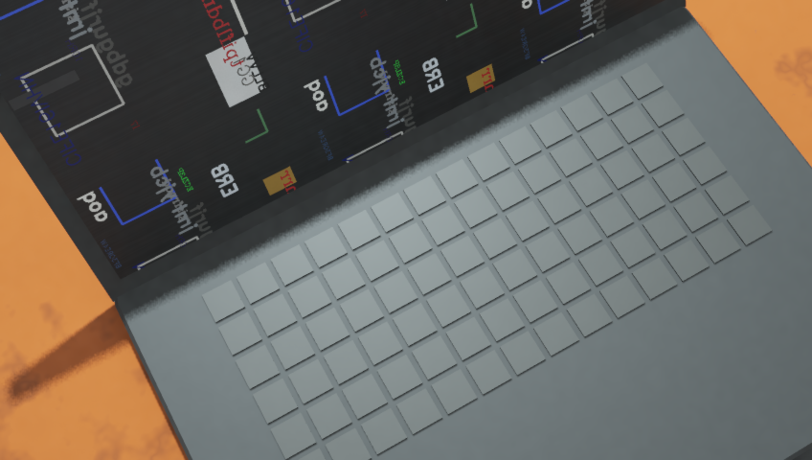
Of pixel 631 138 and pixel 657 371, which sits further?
pixel 631 138

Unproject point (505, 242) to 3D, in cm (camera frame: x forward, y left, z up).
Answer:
(52.1, -5.0, -0.6)

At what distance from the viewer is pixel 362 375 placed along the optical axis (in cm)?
49.9

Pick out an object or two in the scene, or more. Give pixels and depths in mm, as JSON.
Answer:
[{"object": "laptop", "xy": [428, 223], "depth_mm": 526}]

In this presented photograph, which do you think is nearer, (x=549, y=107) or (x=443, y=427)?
(x=443, y=427)

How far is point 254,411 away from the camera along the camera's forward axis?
49.3 centimetres

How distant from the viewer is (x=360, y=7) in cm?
48.3

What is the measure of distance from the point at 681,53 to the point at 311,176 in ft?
0.688

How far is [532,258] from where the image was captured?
0.519 meters

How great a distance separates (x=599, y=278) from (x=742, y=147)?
0.106 m

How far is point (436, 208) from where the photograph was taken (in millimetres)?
530

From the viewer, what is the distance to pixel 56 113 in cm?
44.7

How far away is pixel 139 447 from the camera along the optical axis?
50.0cm

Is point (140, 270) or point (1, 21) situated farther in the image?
point (140, 270)

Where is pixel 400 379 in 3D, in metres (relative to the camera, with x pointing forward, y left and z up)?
(0.497, 0.003, -0.071)

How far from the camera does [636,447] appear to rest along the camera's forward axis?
48.3 centimetres

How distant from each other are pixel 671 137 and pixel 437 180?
0.124 meters

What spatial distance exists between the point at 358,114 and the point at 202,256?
0.106 meters
